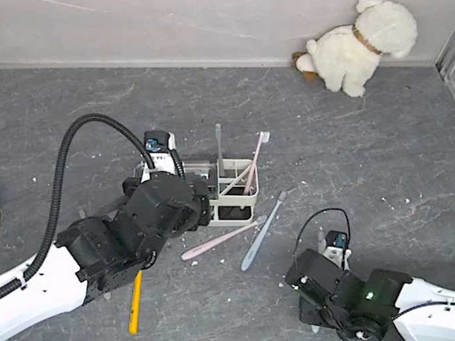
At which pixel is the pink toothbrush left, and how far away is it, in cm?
(193, 251), 91.7 cm
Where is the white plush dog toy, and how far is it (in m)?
(347, 57), 1.113 m
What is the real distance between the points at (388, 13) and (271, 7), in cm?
25.3
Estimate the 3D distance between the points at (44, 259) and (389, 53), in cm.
88.6
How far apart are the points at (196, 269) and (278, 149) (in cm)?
32.6
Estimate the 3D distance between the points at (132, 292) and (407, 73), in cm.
84.5
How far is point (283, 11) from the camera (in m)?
1.139
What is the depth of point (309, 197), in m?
1.002
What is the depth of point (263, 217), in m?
0.963
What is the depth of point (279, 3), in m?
1.121
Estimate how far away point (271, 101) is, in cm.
116.6
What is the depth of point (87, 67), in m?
1.240
